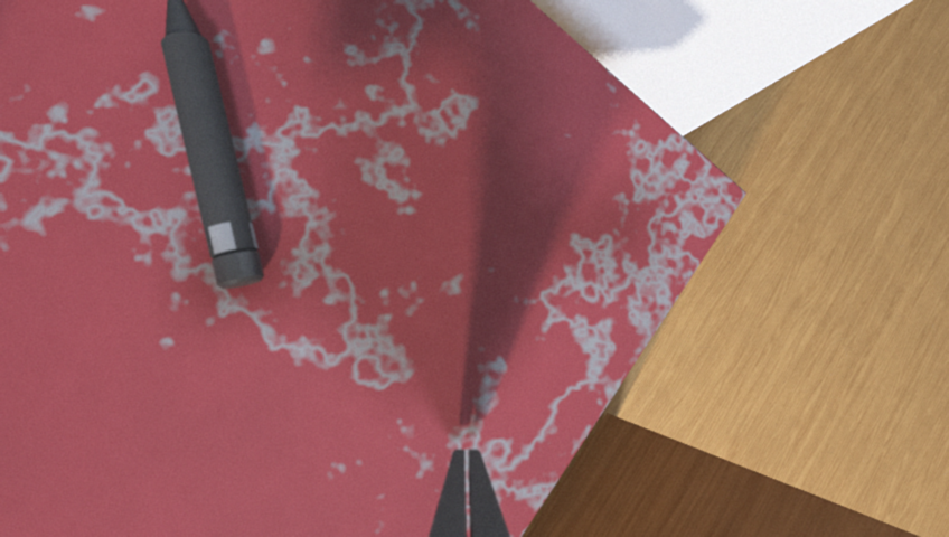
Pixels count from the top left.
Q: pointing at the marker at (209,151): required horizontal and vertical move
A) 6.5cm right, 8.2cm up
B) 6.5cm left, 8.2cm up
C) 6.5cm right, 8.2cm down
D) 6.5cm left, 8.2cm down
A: B)
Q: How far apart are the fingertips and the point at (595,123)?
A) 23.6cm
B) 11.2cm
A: B)
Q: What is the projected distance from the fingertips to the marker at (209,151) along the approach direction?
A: 1.7cm
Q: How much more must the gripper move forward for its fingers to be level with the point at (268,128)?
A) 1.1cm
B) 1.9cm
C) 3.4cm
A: C)
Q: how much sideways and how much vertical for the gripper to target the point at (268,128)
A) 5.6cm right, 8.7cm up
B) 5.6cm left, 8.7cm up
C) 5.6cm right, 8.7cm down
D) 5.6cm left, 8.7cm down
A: B)
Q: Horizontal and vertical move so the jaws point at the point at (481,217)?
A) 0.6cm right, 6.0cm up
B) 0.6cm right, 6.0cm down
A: A)
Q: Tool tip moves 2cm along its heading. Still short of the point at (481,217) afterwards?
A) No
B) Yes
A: B)
